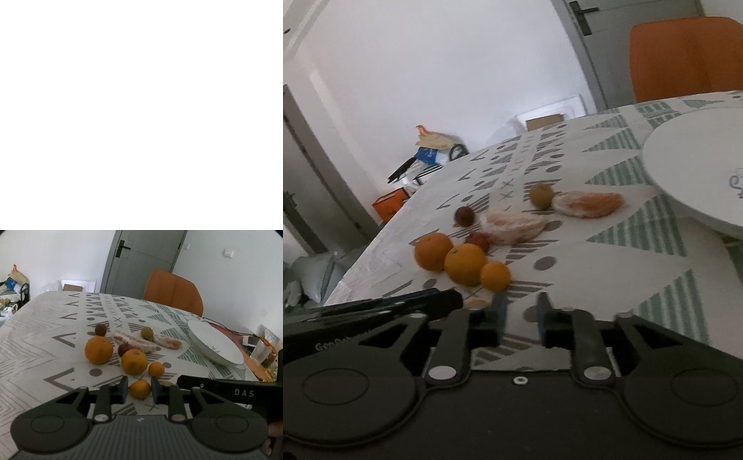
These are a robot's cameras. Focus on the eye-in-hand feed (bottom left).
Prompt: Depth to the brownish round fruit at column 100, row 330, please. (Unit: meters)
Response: 0.230 m

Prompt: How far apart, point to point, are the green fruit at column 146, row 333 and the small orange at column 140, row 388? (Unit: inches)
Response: 5.6 in

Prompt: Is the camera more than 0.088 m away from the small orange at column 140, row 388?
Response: yep

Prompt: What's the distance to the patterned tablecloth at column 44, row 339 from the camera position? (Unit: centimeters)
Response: 17.8 cm

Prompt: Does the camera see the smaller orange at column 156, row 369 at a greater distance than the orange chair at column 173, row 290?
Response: nope

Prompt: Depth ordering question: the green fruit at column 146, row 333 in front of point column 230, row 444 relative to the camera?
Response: nope

